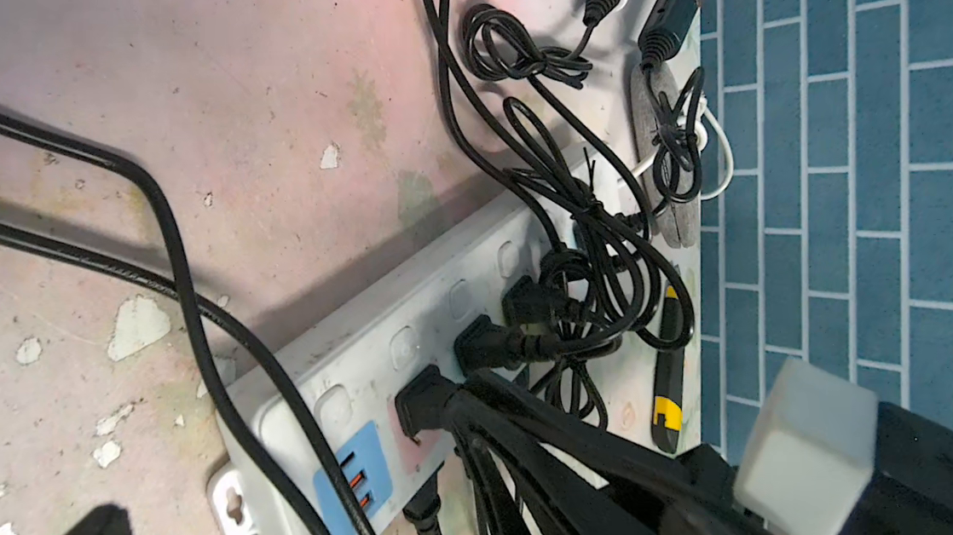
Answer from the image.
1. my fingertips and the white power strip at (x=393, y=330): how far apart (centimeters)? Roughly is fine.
14
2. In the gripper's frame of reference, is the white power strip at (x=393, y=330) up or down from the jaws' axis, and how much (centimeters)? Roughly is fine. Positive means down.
7
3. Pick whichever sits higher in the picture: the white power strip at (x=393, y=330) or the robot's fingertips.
the white power strip at (x=393, y=330)
